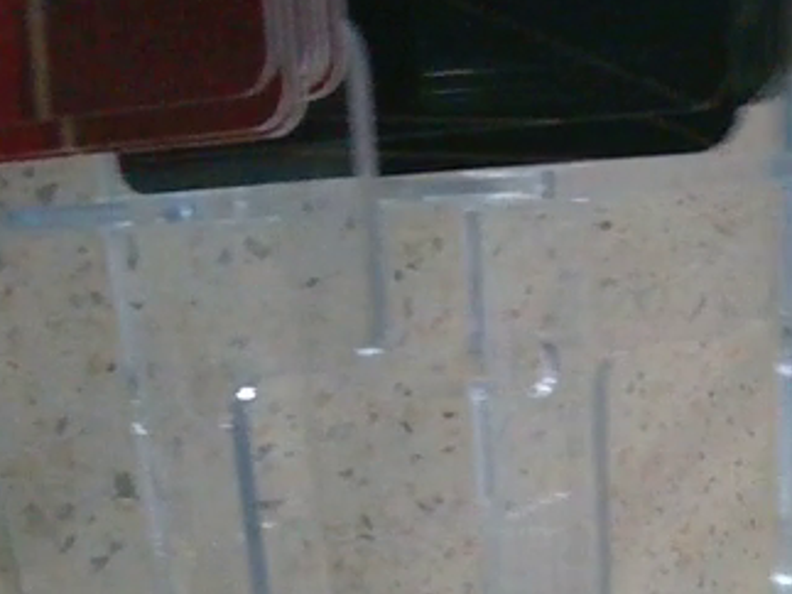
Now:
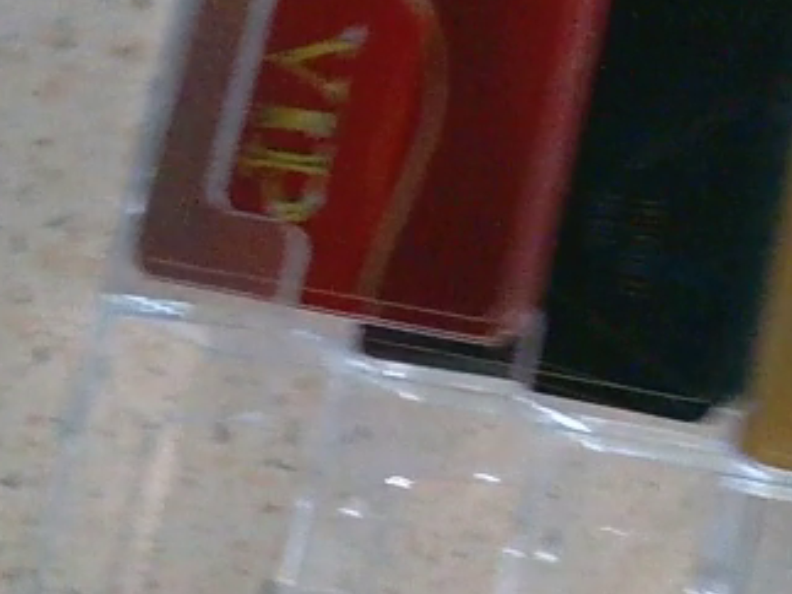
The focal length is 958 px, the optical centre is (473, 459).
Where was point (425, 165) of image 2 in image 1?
out of view
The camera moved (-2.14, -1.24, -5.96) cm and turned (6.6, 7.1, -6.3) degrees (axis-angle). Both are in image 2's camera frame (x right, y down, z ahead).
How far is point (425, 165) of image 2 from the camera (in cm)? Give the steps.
In image 1: out of view, so can't triangulate
Depth: about 13.0 cm
